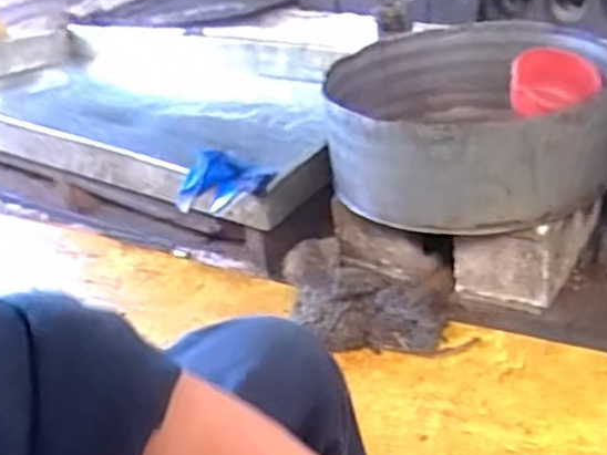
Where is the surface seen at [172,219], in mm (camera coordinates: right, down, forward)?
(-285, -12, 1636)

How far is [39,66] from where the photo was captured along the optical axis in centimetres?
259.5

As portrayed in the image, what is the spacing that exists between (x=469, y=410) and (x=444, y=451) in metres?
0.09

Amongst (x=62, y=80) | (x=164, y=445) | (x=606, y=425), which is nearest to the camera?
(x=164, y=445)

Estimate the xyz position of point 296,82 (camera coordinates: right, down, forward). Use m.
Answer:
(-0.011, -0.412, 2.099)

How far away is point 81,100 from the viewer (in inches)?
91.80

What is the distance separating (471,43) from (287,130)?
523 mm

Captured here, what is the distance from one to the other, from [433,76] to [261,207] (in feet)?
1.67

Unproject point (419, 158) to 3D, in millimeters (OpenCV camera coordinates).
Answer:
(182, -107, 1092)

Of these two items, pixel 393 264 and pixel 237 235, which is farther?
pixel 237 235

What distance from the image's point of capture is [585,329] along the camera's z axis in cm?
117.2

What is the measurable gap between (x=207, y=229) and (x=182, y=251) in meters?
0.11

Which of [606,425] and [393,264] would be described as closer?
[606,425]

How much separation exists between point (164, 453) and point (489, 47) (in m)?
1.39

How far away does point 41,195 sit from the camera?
193.0 centimetres

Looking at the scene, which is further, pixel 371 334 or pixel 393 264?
pixel 393 264

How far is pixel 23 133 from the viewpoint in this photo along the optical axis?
70.37 inches

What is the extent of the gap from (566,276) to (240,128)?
1001 mm

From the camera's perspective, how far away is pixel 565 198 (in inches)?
43.65

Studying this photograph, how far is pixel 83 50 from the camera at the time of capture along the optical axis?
9.193 feet

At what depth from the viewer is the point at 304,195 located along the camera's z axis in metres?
1.53

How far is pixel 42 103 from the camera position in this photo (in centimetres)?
232.7

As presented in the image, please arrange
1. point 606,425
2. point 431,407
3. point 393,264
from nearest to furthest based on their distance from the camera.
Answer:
point 606,425 → point 431,407 → point 393,264
